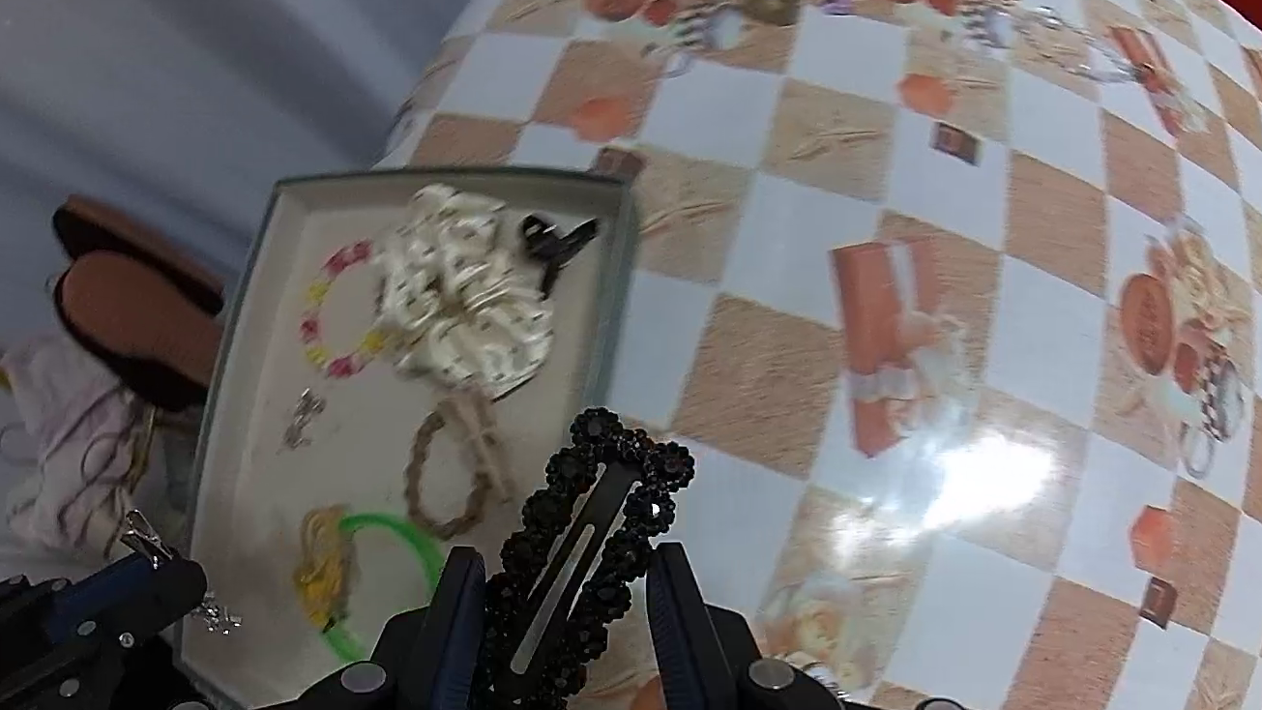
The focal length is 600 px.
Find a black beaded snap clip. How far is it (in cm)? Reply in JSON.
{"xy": [548, 631], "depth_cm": 12.0}
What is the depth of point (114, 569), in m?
0.157
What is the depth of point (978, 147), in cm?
22.3
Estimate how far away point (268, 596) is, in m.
0.295
